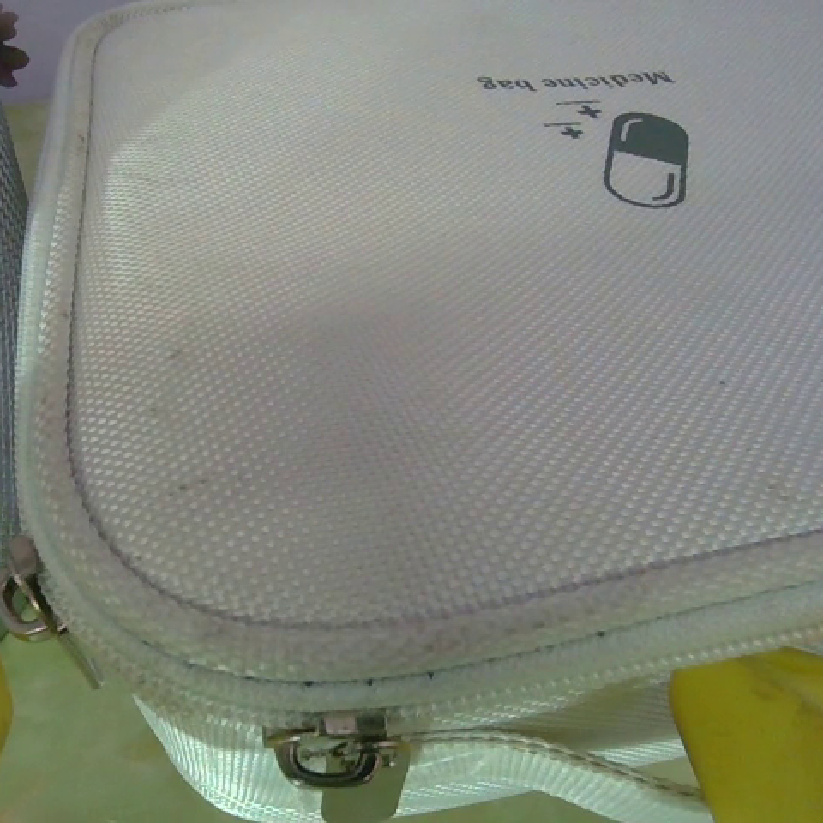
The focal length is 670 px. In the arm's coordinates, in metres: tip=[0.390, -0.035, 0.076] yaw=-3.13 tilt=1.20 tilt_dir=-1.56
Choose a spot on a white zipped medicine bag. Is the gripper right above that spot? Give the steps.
White zipped medicine bag: at (458, 343)
Where the gripper would land: (338, 674)
Offset right in the picture ≈ 0.019 m
Offset up in the picture ≈ 0.039 m
Picture right, in the arm's axes = (cos(yaw), sin(yaw)) = (cos(-3.13), sin(-3.13)) = (-1.000, -0.012)
Picture up, in the arm's axes = (-sin(yaw), cos(yaw)) = (0.012, -1.000)
Move = offset right * picture right + offset up * picture up = 0.019 * (-1.000, -0.012) + 0.039 * (0.012, -1.000) = (-0.019, -0.039) m
Goal = tip + move = (0.390, -0.035) + (-0.019, -0.039) = (0.371, -0.074) m
Distance to move = sqrt((-0.019)^2 + (-0.039)^2) = 0.043 m
Lined up (within 0.02 m)? 0.043 >= 0.02, so no
